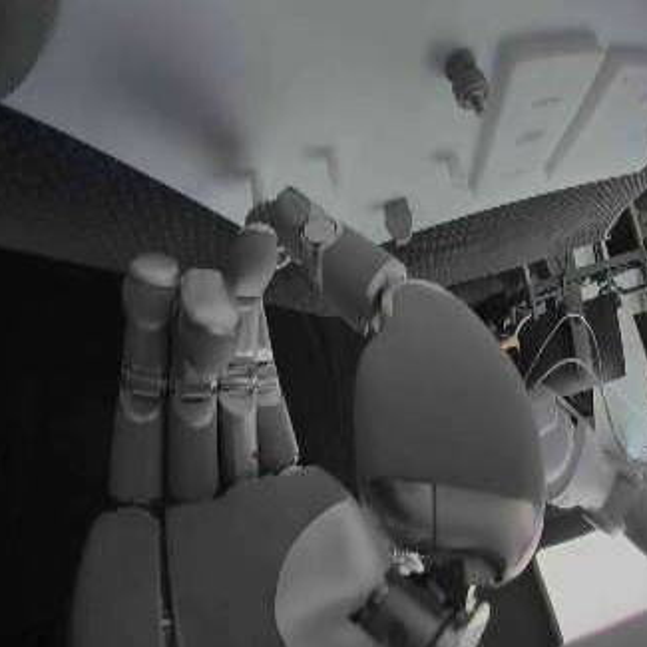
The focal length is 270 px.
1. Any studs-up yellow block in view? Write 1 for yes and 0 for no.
0
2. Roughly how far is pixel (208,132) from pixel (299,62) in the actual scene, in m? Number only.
0.046
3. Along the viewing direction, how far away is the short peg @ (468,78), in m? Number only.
0.076
